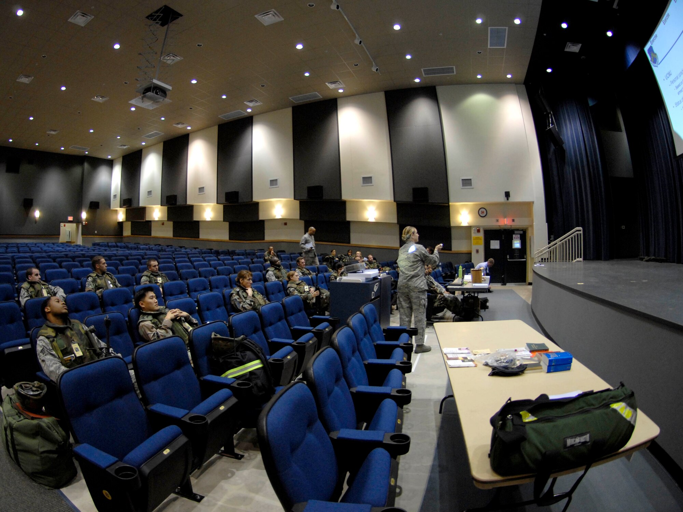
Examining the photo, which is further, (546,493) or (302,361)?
(302,361)

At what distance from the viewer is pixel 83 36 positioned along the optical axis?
359 inches

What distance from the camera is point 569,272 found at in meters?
5.66

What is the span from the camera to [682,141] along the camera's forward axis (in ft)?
17.3

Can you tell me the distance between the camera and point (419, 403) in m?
3.09

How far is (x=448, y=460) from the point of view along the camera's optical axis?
2254 millimetres

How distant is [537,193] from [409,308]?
8633 millimetres

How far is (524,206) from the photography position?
1164cm

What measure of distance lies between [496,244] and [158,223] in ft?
56.4

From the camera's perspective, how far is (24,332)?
3406 mm

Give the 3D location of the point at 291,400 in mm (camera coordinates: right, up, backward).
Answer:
(-192, -551, -1395)

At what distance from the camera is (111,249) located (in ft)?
43.5

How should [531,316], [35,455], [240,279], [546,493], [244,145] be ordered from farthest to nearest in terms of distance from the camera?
[244,145]
[531,316]
[240,279]
[35,455]
[546,493]

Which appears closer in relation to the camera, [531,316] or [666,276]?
[666,276]

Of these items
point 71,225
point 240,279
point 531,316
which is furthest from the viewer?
point 71,225

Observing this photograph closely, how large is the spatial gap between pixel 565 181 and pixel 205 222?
14871mm

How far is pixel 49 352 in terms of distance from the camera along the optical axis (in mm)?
2396

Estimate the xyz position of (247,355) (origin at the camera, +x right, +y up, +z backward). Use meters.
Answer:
(-0.68, -0.71, -2.63)

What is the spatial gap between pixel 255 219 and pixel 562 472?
1514 centimetres

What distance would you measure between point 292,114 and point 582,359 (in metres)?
12.9

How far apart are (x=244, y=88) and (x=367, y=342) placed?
463 inches

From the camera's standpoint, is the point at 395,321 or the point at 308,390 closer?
the point at 308,390

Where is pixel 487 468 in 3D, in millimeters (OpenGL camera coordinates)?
(478, -695, -1201)
